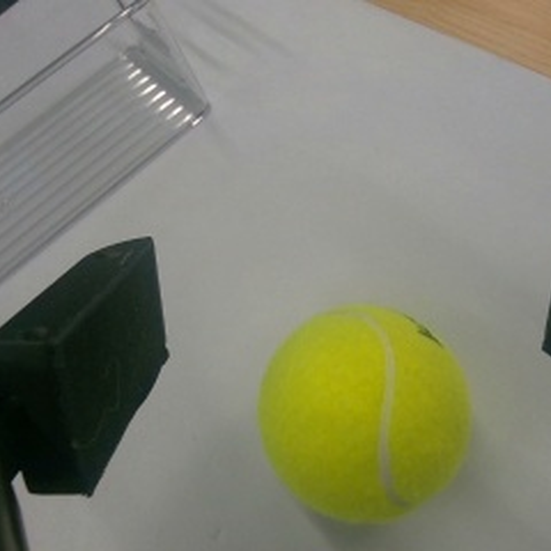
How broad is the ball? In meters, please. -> 0.062 m
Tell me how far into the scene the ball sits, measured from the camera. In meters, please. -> 0.133 m
